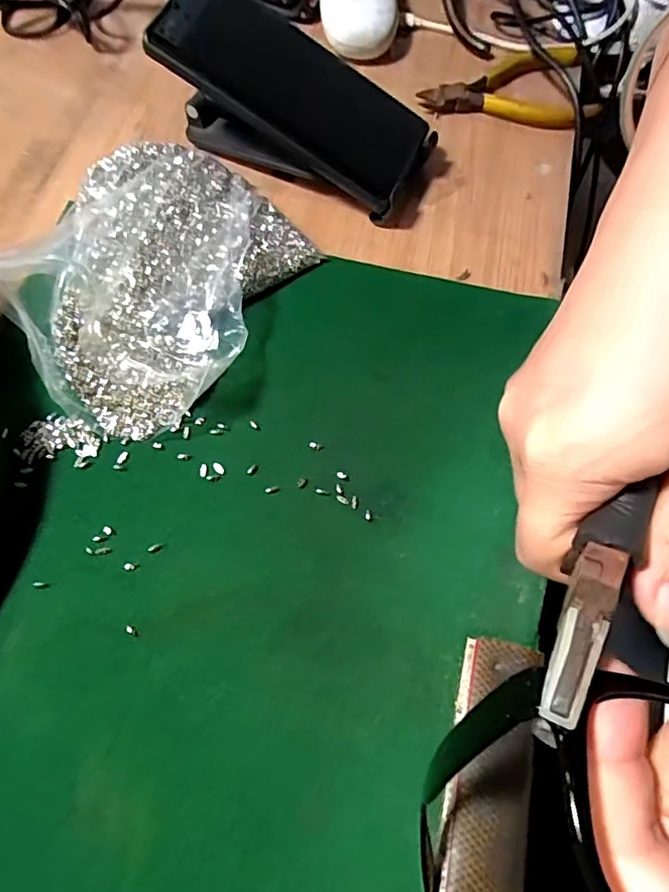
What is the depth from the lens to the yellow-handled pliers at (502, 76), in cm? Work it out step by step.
Opposite edges: (417, 101), (571, 101)
Real size across the view ≈ 10.8 cm
Size in the image = 571 − 417 = 154 px
Focal length ≈ 570 px
Distance from the camera = focal length × real size / size in the image = 570 × 10.8 / 154 = 40.0 cm
